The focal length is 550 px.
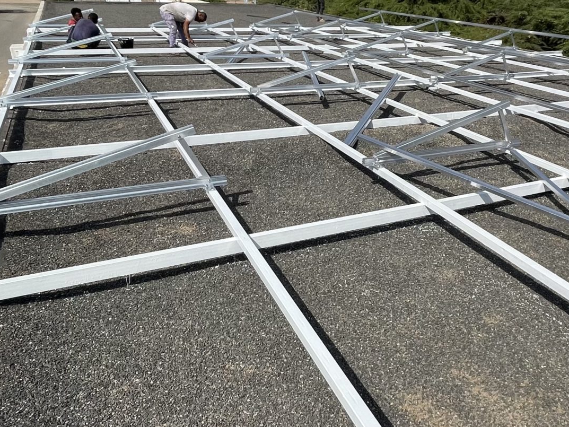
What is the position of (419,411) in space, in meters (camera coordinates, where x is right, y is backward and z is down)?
(0.59, -2.27, 0.84)

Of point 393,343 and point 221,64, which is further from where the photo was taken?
point 221,64

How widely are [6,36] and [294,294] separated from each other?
99.3 feet

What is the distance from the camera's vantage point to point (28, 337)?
3.01 meters

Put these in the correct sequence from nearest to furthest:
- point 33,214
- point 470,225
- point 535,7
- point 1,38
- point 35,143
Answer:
point 470,225 < point 33,214 < point 35,143 < point 535,7 < point 1,38

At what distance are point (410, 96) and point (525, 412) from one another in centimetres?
601

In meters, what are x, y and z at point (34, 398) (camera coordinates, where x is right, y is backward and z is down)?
(-1.00, -2.61, 0.78)

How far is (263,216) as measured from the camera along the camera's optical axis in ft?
13.5

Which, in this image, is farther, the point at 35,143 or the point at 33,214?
the point at 35,143

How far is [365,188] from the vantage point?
14.7 ft

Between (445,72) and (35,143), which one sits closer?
(35,143)

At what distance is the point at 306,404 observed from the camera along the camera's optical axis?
2372 mm

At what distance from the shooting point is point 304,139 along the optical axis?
5.79 meters

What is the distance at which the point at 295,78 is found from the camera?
7.30 meters

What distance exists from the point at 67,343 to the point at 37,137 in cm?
387

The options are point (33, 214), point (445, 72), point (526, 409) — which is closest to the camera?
point (526, 409)

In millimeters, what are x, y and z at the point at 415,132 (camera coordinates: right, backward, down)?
(1522, -6058, -927)

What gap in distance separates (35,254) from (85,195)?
448 millimetres

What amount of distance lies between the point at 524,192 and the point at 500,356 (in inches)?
74.4

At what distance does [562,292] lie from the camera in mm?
2590

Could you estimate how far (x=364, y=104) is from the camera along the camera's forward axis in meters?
7.33

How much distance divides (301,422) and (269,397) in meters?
0.21

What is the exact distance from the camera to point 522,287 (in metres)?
2.99
